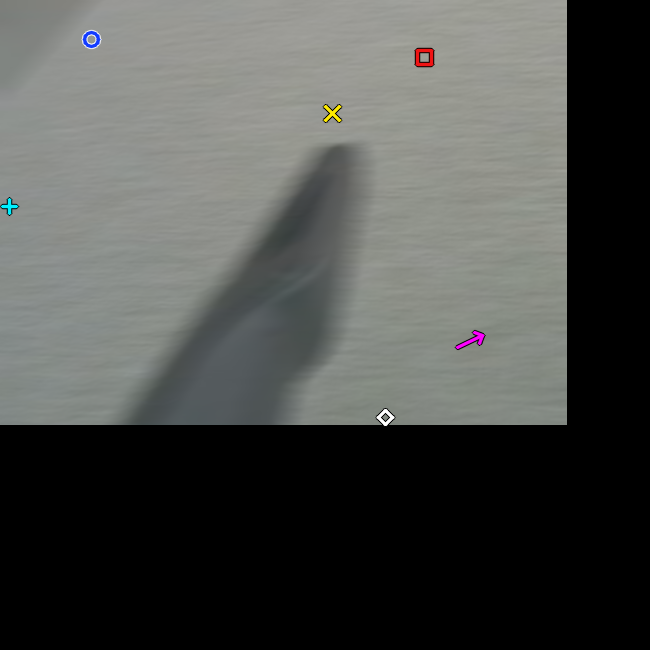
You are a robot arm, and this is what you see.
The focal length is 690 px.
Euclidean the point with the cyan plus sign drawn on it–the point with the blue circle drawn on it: 12.0 cm
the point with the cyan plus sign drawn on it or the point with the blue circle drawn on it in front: the point with the cyan plus sign drawn on it
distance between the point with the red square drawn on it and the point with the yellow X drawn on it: 4.6 cm
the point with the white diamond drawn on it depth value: 19.6 cm
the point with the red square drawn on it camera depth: 27.6 cm
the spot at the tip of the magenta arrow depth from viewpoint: 19.8 cm
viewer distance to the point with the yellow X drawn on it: 27.4 cm
